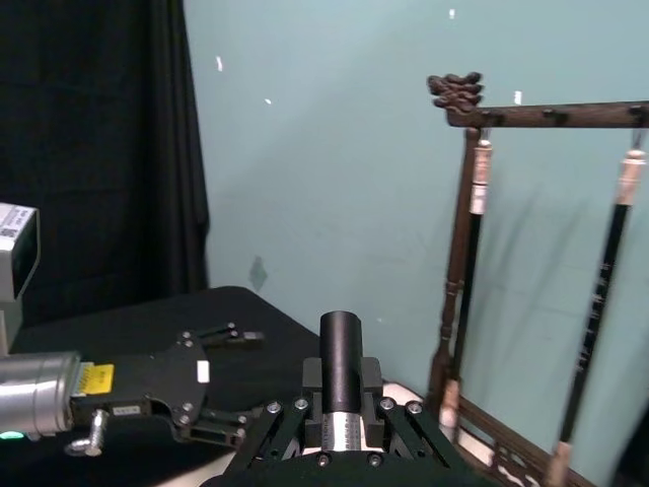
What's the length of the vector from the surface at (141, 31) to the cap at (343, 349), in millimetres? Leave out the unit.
873
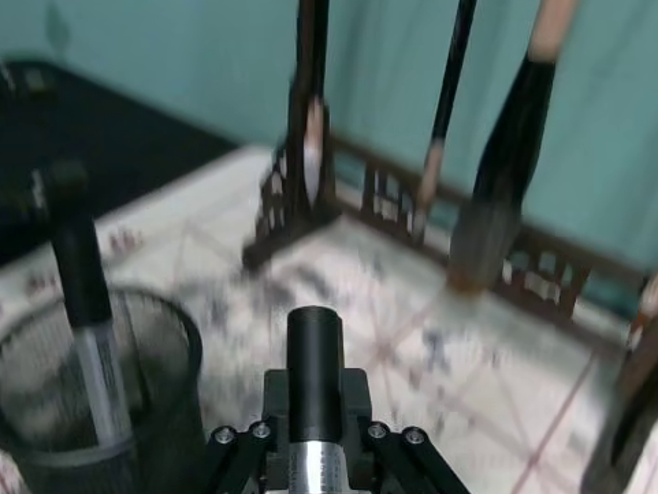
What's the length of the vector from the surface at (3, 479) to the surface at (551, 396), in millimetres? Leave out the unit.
261
